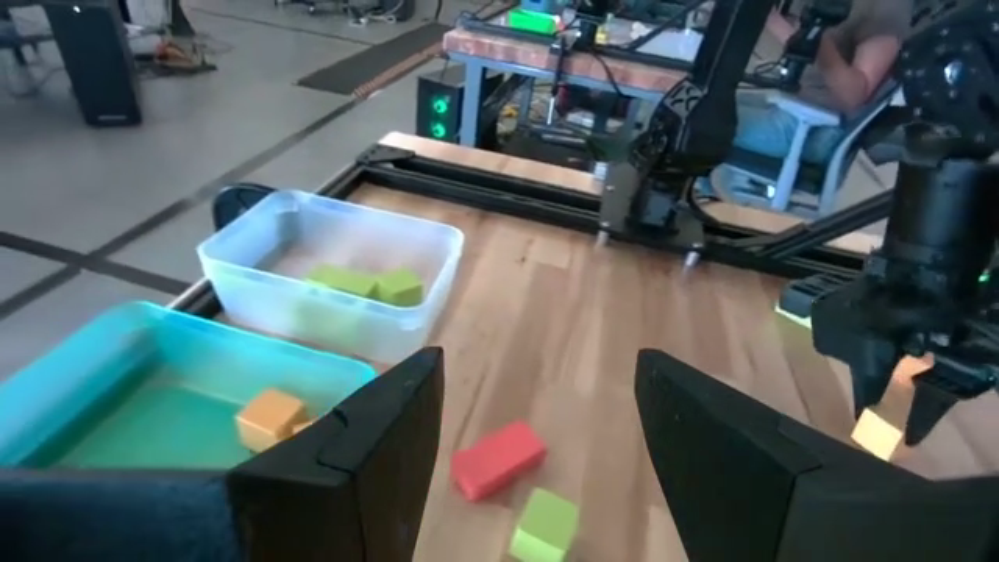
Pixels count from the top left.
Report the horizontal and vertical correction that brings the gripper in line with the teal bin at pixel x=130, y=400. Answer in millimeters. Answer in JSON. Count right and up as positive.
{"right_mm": -267, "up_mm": -136}
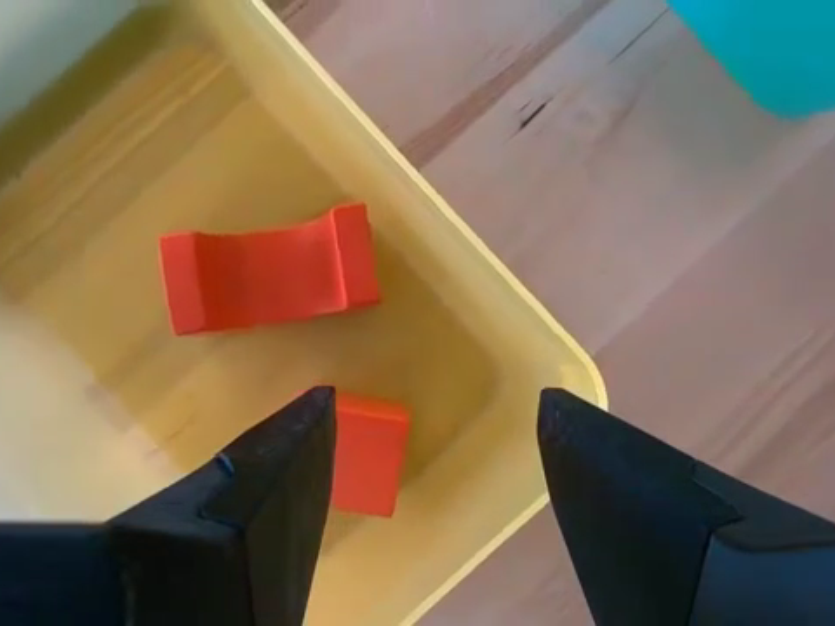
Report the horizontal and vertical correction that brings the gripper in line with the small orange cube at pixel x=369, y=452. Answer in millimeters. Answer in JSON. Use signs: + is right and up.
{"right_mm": -18, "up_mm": -36}
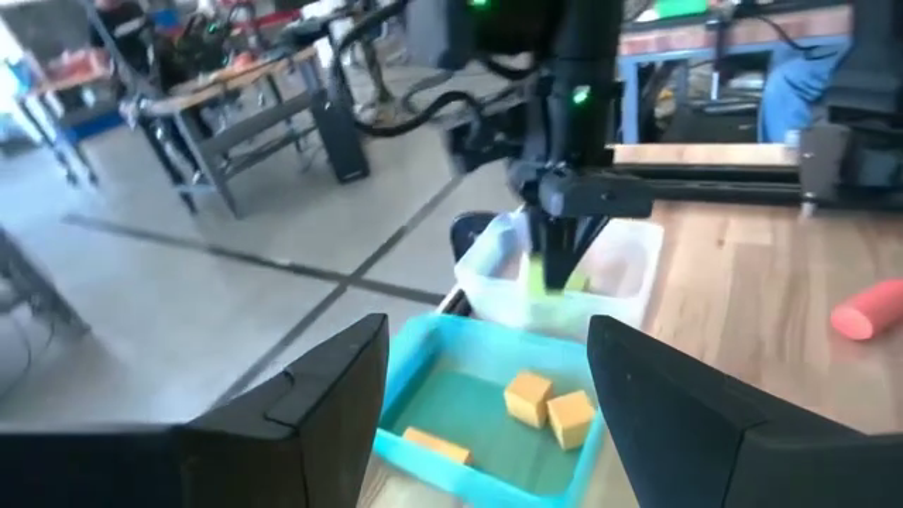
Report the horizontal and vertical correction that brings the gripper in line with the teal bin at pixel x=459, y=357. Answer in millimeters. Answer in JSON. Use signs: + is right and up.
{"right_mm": -7, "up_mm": -186}
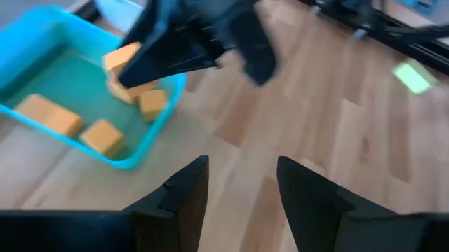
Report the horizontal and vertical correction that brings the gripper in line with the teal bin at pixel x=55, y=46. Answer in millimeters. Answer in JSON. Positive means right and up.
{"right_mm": -231, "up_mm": 55}
